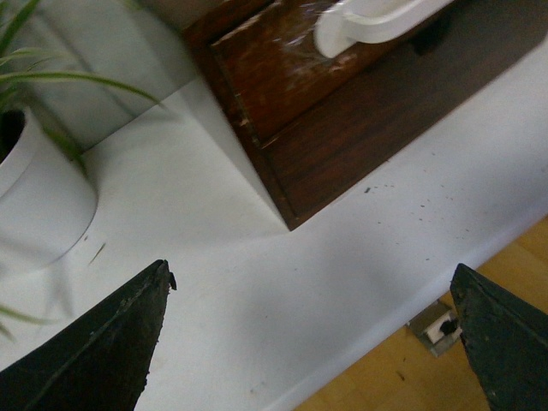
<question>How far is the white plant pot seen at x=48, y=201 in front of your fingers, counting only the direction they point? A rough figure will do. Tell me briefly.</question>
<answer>Still 26 cm.</answer>
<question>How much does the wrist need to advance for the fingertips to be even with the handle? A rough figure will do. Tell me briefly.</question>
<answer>About 16 cm.</answer>
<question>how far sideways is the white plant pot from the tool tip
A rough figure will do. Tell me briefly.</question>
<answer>Best guess: 27 cm to the left.</answer>
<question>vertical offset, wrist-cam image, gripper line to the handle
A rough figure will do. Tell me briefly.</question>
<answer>Jog 6 cm up.</answer>
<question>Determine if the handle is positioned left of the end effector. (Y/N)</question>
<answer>N</answer>
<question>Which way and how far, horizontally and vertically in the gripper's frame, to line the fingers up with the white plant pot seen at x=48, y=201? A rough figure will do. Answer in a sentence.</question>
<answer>It's 27 cm to the left and 12 cm down in the gripper's frame.</answer>
